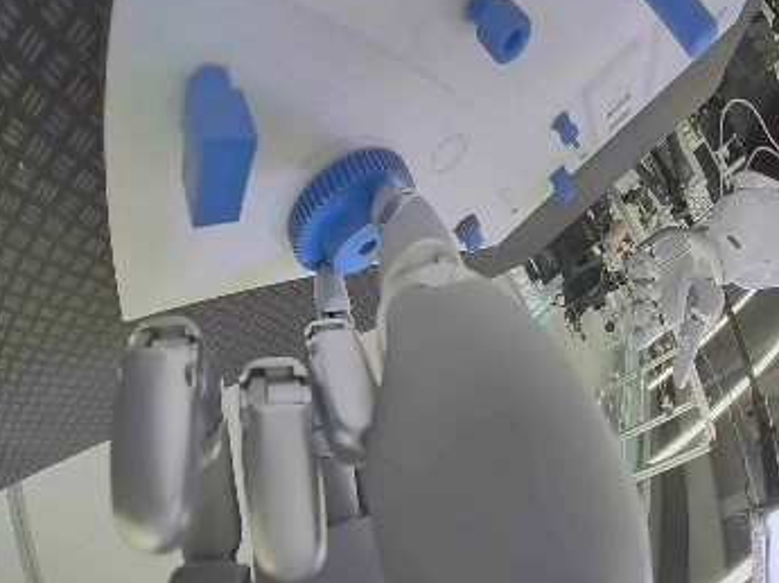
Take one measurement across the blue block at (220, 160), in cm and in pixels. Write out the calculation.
Actual size ≈ 3.1 cm
Opposite edges: (220, 66), (220, 222)
Size in pixels = 222 − 66 = 156 px
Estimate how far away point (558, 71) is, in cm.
12.9
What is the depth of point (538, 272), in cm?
198.4
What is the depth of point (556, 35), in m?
0.102
